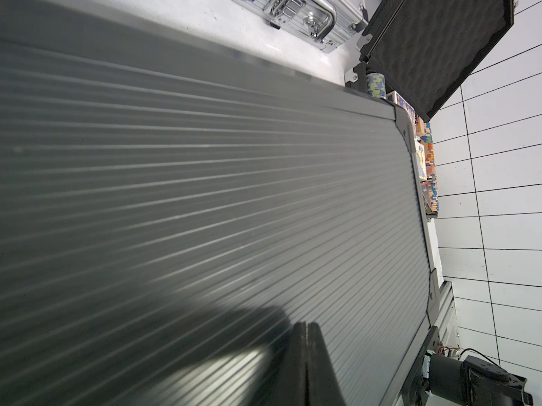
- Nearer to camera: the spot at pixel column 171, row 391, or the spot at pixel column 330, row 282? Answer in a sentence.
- From the camera's viewpoint, the closer of the spot at pixel column 171, row 391 and the spot at pixel column 330, row 282 is the spot at pixel column 171, row 391.
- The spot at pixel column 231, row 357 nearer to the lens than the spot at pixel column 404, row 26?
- yes
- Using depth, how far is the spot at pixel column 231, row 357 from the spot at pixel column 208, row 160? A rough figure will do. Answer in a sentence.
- Measured in 3D, the distance from the spot at pixel column 231, row 357 to the spot at pixel column 208, row 160 is 7 centimetres.
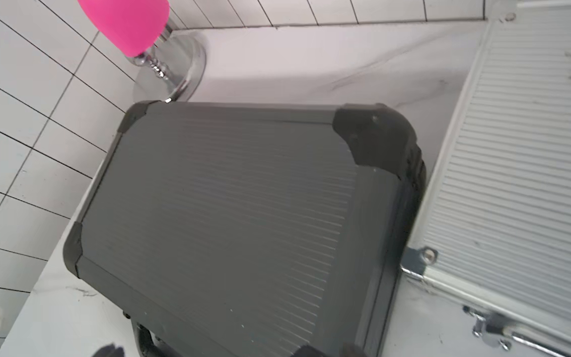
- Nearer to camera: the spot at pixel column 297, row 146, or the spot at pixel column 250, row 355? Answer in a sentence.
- From the camera's viewpoint, the closer of the spot at pixel column 297, row 146 and the spot at pixel column 250, row 355 is the spot at pixel column 250, row 355.
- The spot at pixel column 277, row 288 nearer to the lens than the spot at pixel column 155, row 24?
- yes
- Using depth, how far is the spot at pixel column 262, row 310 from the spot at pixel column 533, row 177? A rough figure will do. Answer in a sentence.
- Measured in 3D, the distance from the spot at pixel column 262, row 310 to the spot at pixel column 533, row 177 is 19 centimetres.
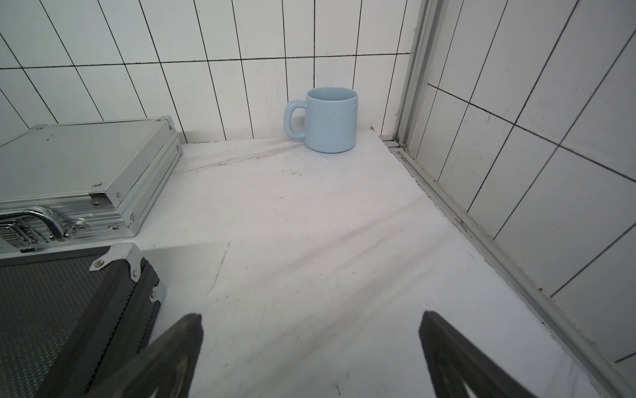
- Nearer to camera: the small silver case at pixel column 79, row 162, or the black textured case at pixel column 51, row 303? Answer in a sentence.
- From the camera's viewpoint, the closer of the small silver case at pixel column 79, row 162 and the black textured case at pixel column 51, row 303 is the black textured case.
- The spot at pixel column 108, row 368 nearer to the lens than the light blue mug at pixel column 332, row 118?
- yes
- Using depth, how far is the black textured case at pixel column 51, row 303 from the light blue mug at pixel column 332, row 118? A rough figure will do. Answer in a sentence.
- Measured in 3D, the distance from the black textured case at pixel column 51, row 303 to the light blue mug at pixel column 332, row 118 is 36 centimetres.
